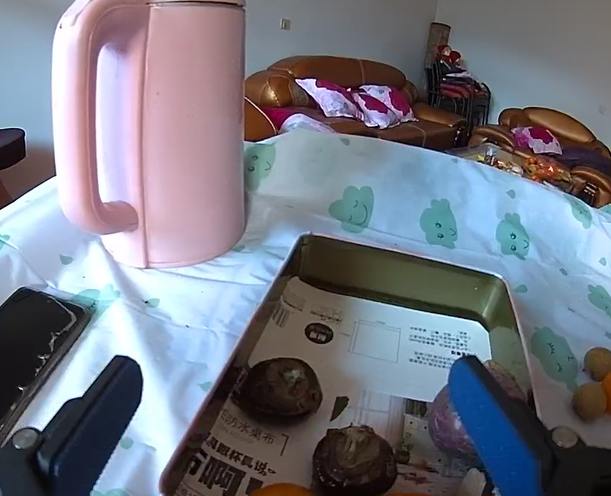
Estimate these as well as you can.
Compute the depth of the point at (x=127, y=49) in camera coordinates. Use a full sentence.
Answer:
The distance from the camera to the point at (x=127, y=49) is 20 cm.
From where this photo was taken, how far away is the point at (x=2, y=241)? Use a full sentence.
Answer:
In camera coordinates, the point at (x=2, y=241) has a depth of 23 cm.
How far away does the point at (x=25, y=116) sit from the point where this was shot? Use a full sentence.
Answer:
The z-distance from the camera to the point at (x=25, y=116) is 153 cm.
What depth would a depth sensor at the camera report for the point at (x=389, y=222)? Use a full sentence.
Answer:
From where the picture was taken, the point at (x=389, y=222) is about 38 cm away.
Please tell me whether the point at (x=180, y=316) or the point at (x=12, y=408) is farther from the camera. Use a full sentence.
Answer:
Of the point at (x=180, y=316) and the point at (x=12, y=408), the one with the larger depth is the point at (x=180, y=316).
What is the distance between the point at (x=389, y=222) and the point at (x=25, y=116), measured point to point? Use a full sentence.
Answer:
Measured point to point, the point at (x=389, y=222) and the point at (x=25, y=116) are 213 cm apart.
